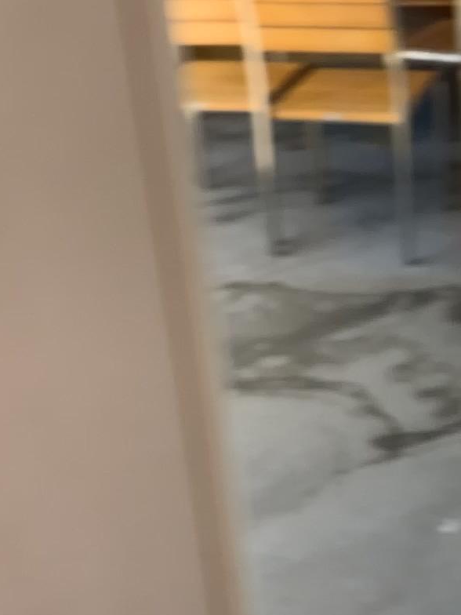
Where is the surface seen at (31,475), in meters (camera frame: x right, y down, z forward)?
(-0.09, 0.08, 0.62)

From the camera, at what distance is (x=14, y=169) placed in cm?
55

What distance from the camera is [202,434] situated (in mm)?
629

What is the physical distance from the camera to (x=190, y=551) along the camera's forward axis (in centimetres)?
64

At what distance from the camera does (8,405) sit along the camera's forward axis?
1.97ft

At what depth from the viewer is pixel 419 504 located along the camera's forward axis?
261 cm

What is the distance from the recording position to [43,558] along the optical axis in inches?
25.1

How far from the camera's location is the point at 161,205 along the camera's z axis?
561 millimetres

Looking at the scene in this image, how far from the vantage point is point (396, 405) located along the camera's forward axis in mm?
3010

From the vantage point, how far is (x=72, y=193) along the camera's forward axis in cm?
56
